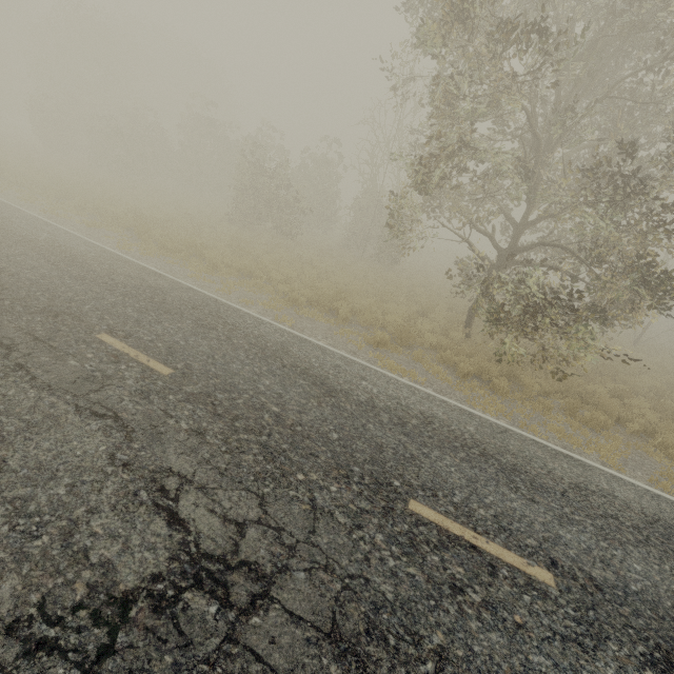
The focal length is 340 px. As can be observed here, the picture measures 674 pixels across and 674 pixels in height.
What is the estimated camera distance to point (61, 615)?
253cm

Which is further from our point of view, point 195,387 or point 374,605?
point 195,387

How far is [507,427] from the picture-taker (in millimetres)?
7156

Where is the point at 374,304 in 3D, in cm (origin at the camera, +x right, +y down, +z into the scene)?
(137, -118, 1234)

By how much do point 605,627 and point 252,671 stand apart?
365 centimetres

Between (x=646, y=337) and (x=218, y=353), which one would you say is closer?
(x=218, y=353)

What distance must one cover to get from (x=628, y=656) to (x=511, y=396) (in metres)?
6.15

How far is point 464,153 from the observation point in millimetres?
8609

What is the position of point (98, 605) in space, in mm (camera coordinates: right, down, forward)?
(-1865, 2095, 2635)

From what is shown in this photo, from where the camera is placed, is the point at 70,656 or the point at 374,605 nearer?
the point at 70,656

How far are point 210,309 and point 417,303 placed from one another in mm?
10252

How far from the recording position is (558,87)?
33.2 feet

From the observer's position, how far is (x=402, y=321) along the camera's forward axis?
11039 mm

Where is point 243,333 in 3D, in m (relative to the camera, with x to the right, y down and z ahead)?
(-2.10, -0.08, 7.59)

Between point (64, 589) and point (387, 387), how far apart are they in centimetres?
564

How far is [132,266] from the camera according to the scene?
9.52 meters

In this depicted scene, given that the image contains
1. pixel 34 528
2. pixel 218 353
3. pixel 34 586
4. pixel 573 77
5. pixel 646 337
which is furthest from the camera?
pixel 646 337

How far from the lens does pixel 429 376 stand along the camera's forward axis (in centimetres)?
880

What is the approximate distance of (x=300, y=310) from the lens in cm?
1066

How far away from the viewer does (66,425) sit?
401 cm

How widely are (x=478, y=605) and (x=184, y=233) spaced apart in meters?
16.7

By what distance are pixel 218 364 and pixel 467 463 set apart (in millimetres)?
4547

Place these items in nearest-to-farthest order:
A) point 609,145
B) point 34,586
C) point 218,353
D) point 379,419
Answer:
point 34,586 → point 379,419 → point 218,353 → point 609,145
